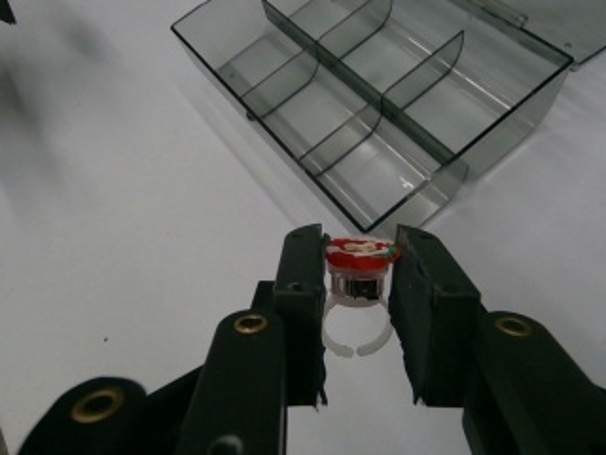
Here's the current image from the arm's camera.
Tell me how far it is between point [201, 234] and point [408, 433]. Give it in inches. Digits only.
5.9
Tell me if point [260, 198] is beyond 20 inches from the camera.
No.
Could you work out the distance between point [260, 198] and point [178, 146], in inches? Digits only.
2.9
Which one is more distant from the lens: point [173, 97] or point [440, 328]?
point [173, 97]
What's the camera's distance to point [408, 433], in inches? Digits only.
6.9
